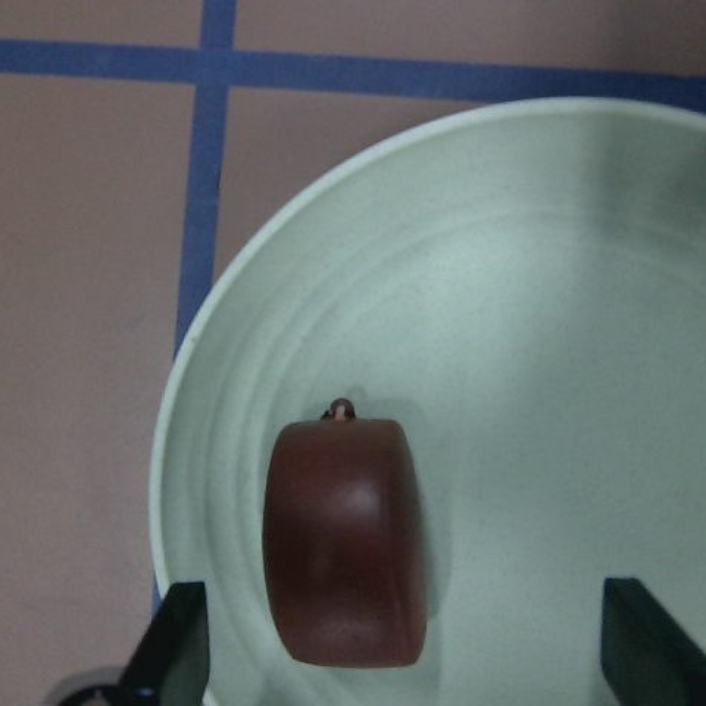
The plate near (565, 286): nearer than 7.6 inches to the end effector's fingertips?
yes
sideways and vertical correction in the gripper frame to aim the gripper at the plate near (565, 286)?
right by 1.7 inches, then up by 2.9 inches
